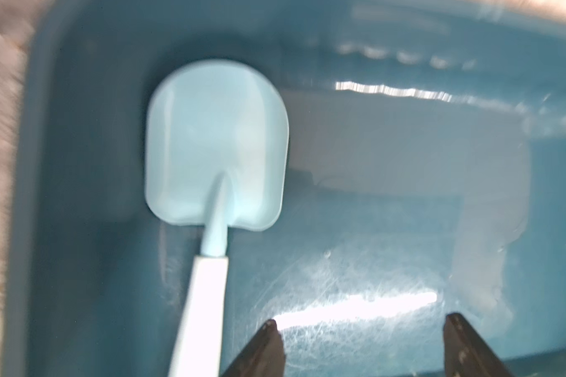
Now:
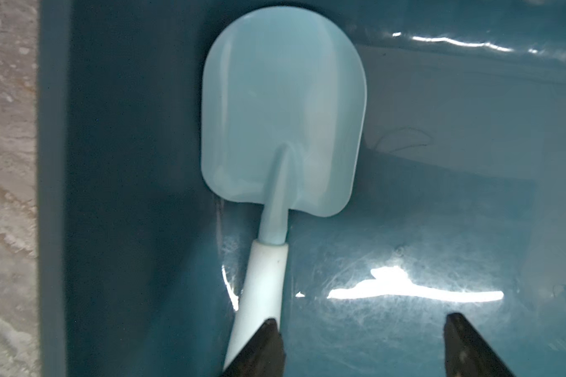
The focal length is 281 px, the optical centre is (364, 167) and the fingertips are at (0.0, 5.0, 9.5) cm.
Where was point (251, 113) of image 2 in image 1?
[192, 147]
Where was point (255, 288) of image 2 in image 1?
[197, 299]
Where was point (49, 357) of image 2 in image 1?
[8, 364]
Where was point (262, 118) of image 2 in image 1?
[202, 150]
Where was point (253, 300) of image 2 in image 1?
[195, 310]
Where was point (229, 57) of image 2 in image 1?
[172, 101]
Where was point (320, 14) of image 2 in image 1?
[248, 65]
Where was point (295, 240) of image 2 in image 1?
[235, 254]
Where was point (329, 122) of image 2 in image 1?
[261, 151]
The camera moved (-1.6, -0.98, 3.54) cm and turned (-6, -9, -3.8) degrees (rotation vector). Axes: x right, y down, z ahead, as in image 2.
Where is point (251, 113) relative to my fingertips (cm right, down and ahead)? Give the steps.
Same point in image 1: (192, 147)
Lens distortion: small
Without the rotation = (192, 147) rotated by (6, 9, 3.8) degrees = (248, 110)
Disparity in x = 248 - 251 = -3 px, too small to triangulate
Depth ≈ 12.7 cm
Right of the camera = (x - centre x) · depth / focal length = (251 - 364) · 12.7 / 281 = -5.1 cm
Down from the camera = (y - centre y) · depth / focal length = (113 - 167) · 12.7 / 281 = -2.4 cm
From the fingertips = (right, down, depth) - fingertips = (-5.1, -2.4, 12.7) - (0.0, 5.0, 9.5) = (-5.1, -7.4, 3.2) cm
Would the fingertips close on that exact spot? no
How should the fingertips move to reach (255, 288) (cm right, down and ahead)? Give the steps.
Same point in image 1: (197, 299)
Lens distortion: small
Without the rotation = (197, 299) rotated by (6, 9, 3.8) degrees = (251, 248)
Disparity in y = 248 - 288 = -40 px
Pixels from centre = 248 - 167 = 81 px
Depth = (focal length · move down - pixels from centre · move ahead) / disparity = (281 · (-0.98) - 81 · 3.54) / (-40) = (-275.38 - 286.74) / (-40) = -562.12 / (-40) = 14.1 cm
Right of the camera ≈ -5.5 cm
Down from the camera ≈ 5.7 cm
From the fingertips = (right, down, depth) - fingertips = (-5.5, 5.7, 14.1) - (0.0, 5.0, 9.5) = (-5.5, 0.7, 4.6) cm
Would the fingertips close on that exact spot? no
